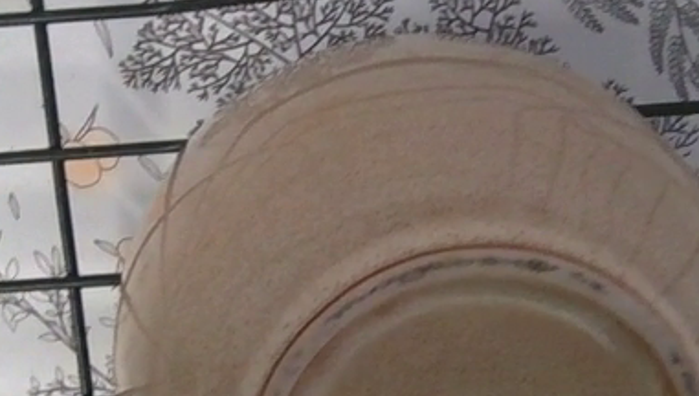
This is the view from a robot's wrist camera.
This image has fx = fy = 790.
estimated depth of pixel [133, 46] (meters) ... 0.174
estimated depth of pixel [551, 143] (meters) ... 0.107
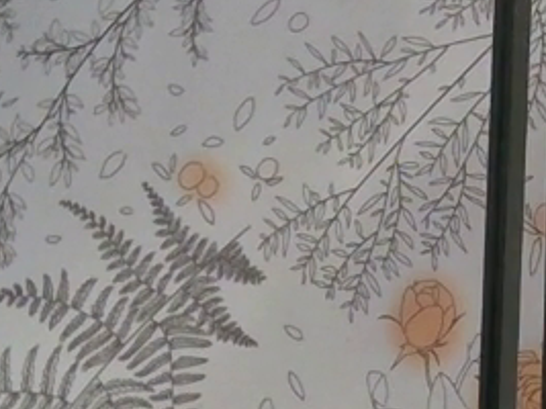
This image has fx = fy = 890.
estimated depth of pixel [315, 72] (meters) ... 0.271
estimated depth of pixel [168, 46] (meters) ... 0.291
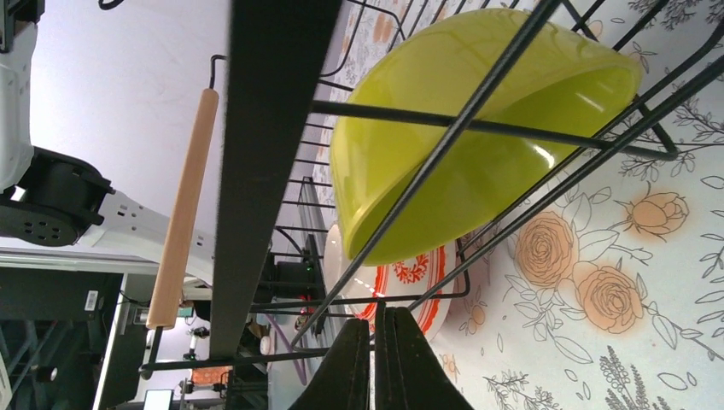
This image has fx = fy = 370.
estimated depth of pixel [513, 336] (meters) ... 0.200
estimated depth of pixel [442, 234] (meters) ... 0.186
